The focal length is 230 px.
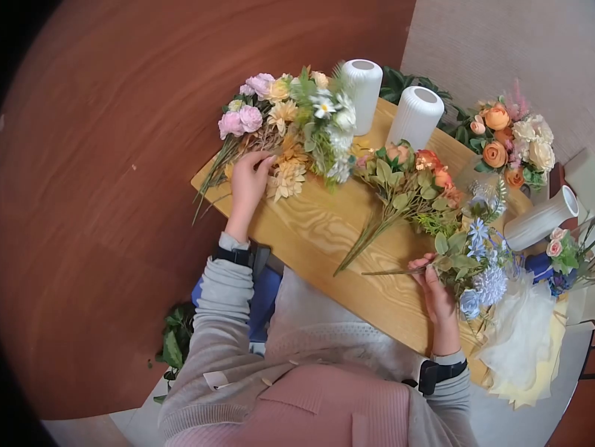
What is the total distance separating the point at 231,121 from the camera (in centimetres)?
45.6

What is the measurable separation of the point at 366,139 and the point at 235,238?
43.4 centimetres

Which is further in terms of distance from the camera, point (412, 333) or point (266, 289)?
point (266, 289)

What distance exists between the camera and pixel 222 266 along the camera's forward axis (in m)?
0.37

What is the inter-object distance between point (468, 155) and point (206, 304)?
78.6 cm

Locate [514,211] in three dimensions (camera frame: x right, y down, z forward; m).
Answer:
(0.630, -0.039, 0.442)

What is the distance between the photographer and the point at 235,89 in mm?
515

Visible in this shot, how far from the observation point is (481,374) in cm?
30.4

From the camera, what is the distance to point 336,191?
1.664 feet

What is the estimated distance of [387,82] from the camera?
3.670ft

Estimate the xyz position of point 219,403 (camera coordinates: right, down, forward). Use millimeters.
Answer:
(-86, 176, 165)

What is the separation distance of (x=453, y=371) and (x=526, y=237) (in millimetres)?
396

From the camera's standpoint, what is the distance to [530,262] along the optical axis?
368 mm

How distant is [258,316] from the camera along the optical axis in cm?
69.4

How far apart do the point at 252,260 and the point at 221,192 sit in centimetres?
22.5

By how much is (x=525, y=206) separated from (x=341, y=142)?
0.63 metres

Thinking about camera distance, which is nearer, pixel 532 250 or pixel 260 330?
pixel 532 250

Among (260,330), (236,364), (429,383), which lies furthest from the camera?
(260,330)

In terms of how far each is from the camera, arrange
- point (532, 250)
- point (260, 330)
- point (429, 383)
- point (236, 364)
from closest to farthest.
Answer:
point (236, 364)
point (429, 383)
point (532, 250)
point (260, 330)

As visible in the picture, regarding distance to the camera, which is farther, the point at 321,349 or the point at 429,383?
the point at 321,349

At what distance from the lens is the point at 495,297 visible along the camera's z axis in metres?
0.23

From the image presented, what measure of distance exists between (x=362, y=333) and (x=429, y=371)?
0.821ft

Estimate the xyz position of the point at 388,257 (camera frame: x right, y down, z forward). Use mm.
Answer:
(188, 72, 443)
